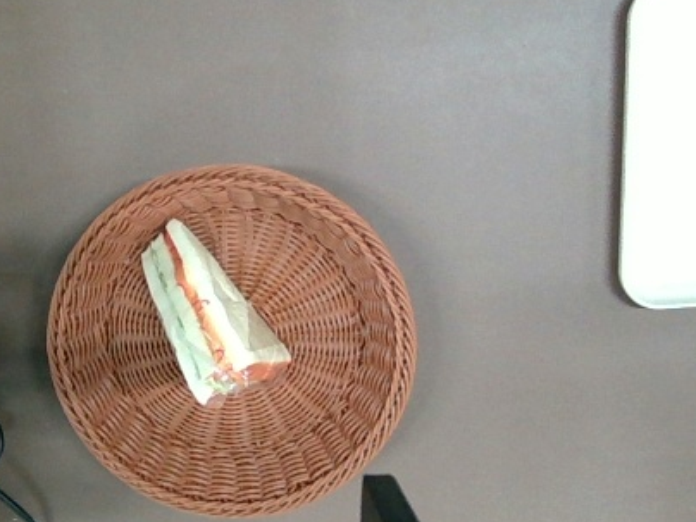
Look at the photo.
So how far is the round reddish-brown basket near (340,410) from the sandwich near (207,316)? A rough figure will do. Tell me briefly.
Just about 17cm.
Estimate how far from the lens the sandwich is. A rough figure will do. Tell me briefly.
It's 48cm away.
What's the actual width across the round reddish-brown basket? A rough figure will do. Tell me briefly.
Looks like 29cm.
